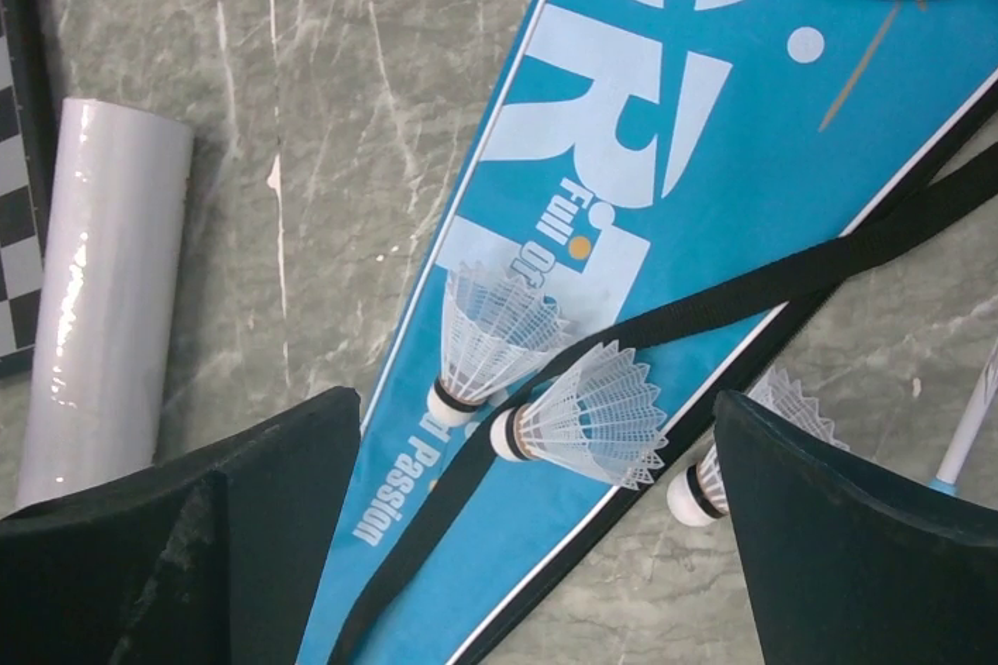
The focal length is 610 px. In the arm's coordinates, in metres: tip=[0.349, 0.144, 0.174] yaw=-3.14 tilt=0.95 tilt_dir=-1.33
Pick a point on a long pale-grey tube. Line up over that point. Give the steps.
Long pale-grey tube: pixel (124, 154)
Going straight down, the gripper lands at: (642, 375)
Offset right in the image ≈ -0.290 m
Offset up in the image ≈ 0.123 m
Image right, in the arm's axes = (cos(yaw), sin(yaw)) = (cos(-3.14), sin(-3.14)) = (-1.000, -0.002)
Image up, in the arm's axes = (-sin(yaw), cos(yaw)) = (0.002, -1.000)
Move = offset right · image right + offset up · image up = -0.290 · (-1.000, -0.002) + 0.123 · (0.002, -1.000) = (0.290, -0.122) m
New position = tip + move = (0.349, 0.144) + (0.290, -0.122) = (0.639, 0.022) m
Length of the move = √(0.290² + (-0.122)²) = 0.315 m
Lined up to begin with (within 0.02 m)? 0.315 ≥ 0.02, so no
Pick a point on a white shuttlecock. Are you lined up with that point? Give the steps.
White shuttlecock: pixel (588, 426)
Going straight down, the gripper lands at: (642, 375)
Offset right in the image ≈ -0.015 m
Offset up in the image ≈ -0.019 m
Image right, in the arm's axes = (cos(yaw), sin(yaw)) = (cos(-3.14), sin(-3.14)) = (-1.000, -0.002)
Image up, in the arm's axes = (-sin(yaw), cos(yaw)) = (0.002, -1.000)
Move = offset right · image right + offset up · image up = -0.015 · (-1.000, -0.002) + (-0.019) · (0.002, -1.000) = (0.015, 0.019) m
New position = tip + move = (0.349, 0.144) + (0.015, 0.019) = (0.364, 0.163) m
Length of the move = √(0.015² + 0.019²) = 0.024 m
Lined up (within 0.02 m)? 0.024 ≥ 0.02, so no
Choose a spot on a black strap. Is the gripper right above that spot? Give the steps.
Black strap: pixel (933, 207)
Going straight down, the gripper lands at: (642, 375)
Offset right in the image ≈ 0.125 m
Offset up in the image ≈ 0.074 m
Image right, in the arm's axes = (cos(yaw), sin(yaw)) = (cos(-3.14), sin(-3.14)) = (-1.000, -0.002)
Image up, in the arm's axes = (-sin(yaw), cos(yaw)) = (0.002, -1.000)
Move = offset right · image right + offset up · image up = 0.125 · (-1.000, -0.002) + 0.074 · (0.002, -1.000) = (-0.125, -0.074) m
New position = tip + move = (0.349, 0.144) + (-0.125, -0.074) = (0.224, 0.070) m
Length of the move = √((-0.125)² + (-0.074)²) = 0.145 m
Lined up (within 0.02 m)? 0.145 ≥ 0.02, so no
